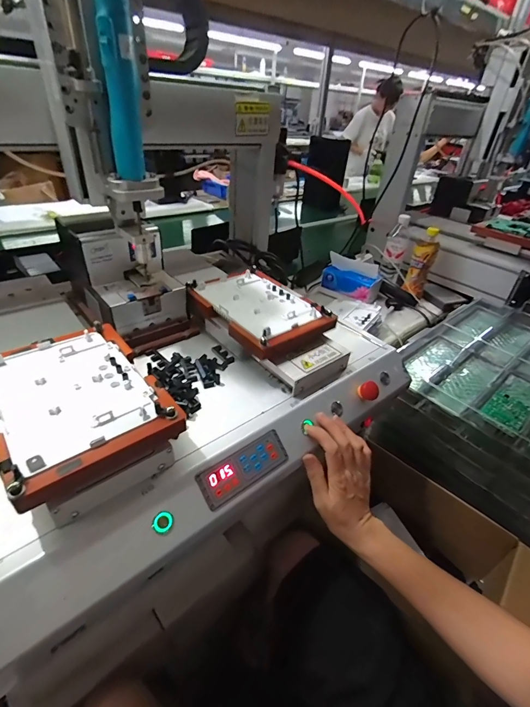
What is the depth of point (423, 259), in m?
1.01
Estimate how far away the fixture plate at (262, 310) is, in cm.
58.5
